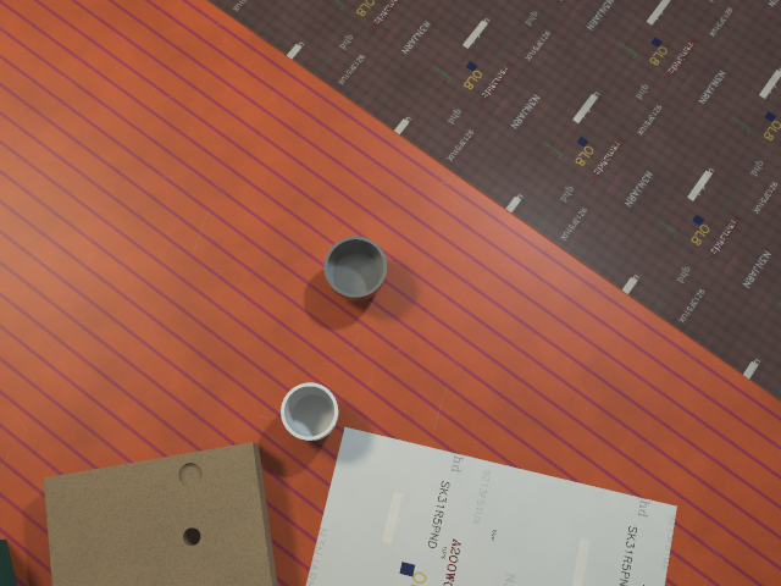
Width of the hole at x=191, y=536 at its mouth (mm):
14
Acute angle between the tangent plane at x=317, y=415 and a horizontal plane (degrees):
0
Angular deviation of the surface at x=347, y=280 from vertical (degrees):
90
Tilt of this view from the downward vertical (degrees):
13
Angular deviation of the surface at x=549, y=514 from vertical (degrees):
90
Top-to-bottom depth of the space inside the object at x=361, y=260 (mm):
32
